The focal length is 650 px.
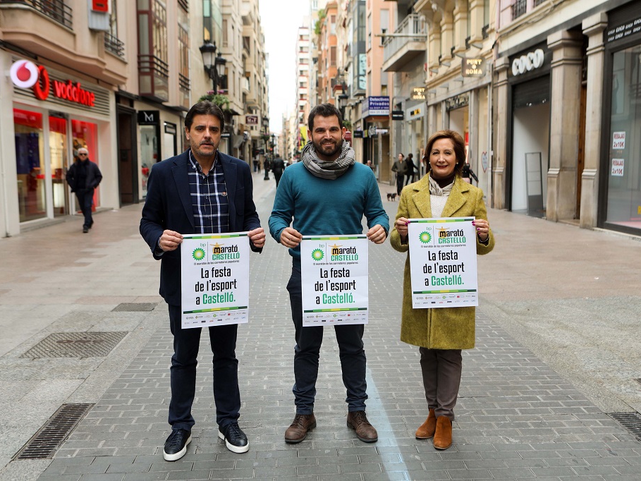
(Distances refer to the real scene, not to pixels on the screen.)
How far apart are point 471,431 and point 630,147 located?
11.5 metres

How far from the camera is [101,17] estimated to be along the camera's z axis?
17.7 metres

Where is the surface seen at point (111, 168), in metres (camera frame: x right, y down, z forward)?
(-7.08, -2.45, 22.12)

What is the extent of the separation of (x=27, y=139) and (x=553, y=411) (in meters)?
15.5

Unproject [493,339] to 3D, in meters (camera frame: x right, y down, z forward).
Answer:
(1.66, 0.95, 6.15)

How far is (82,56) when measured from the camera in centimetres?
1696

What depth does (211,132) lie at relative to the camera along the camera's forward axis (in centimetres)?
367

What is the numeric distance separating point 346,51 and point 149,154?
38.9 m

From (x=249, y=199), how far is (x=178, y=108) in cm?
2811

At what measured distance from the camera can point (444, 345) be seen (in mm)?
3831

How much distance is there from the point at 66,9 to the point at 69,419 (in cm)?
1491

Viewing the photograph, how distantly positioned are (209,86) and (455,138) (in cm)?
3919

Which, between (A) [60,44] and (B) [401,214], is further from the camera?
(A) [60,44]

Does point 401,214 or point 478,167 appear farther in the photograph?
point 478,167

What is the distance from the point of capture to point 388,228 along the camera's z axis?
4066 mm

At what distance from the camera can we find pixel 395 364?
214 inches

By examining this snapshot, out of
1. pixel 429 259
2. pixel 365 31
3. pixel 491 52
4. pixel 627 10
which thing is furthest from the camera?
pixel 365 31

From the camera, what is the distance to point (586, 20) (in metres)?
14.7

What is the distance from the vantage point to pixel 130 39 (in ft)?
76.6

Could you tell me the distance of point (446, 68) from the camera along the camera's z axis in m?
27.1

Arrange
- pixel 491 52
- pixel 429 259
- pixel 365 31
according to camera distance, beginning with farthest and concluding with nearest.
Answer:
pixel 365 31, pixel 491 52, pixel 429 259

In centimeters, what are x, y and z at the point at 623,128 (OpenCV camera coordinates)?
(653, -241, 1383)

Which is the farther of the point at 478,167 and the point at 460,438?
the point at 478,167
